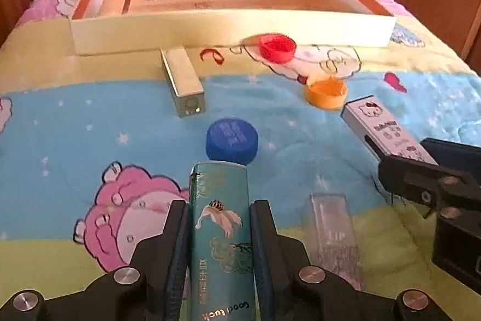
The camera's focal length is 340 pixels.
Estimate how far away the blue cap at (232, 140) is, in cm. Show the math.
True span: about 2.9 cm
Opposite edges: (206, 136), (258, 144)
Span in the image = sqrt((258 - 206)^2 + (144 - 136)^2) = 53 px
Depth = focal length * true span / span in the image = 340 * 2.9 / 53 = 18.6 cm
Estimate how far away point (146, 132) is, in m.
0.204
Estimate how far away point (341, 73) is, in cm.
26.6
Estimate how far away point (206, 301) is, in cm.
9.4
